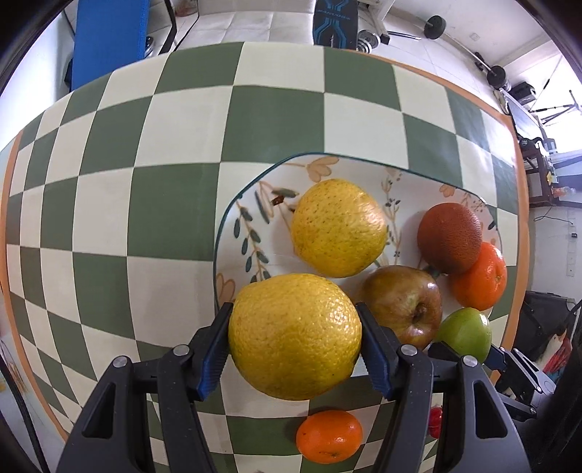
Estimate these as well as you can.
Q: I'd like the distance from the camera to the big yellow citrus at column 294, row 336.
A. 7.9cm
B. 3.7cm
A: A. 7.9cm
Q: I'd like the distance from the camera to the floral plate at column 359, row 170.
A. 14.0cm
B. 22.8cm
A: A. 14.0cm
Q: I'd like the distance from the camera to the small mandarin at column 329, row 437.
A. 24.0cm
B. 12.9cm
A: B. 12.9cm
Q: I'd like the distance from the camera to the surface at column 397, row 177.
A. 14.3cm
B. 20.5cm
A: A. 14.3cm
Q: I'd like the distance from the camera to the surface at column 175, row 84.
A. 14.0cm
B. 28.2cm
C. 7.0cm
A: A. 14.0cm
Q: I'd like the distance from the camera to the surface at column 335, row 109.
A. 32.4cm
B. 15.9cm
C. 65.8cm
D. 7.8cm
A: B. 15.9cm
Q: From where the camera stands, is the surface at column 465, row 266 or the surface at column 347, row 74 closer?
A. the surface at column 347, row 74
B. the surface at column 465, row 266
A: B. the surface at column 465, row 266
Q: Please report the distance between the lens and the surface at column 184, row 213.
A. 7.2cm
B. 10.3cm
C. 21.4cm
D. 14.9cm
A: D. 14.9cm
